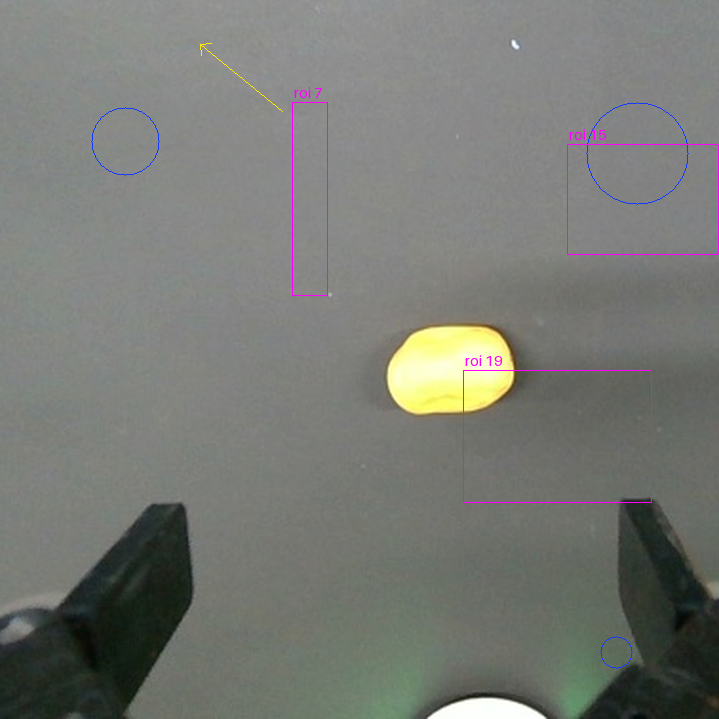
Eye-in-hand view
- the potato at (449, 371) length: 91 mm
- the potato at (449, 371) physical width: 63 mm
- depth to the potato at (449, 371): 514 mm
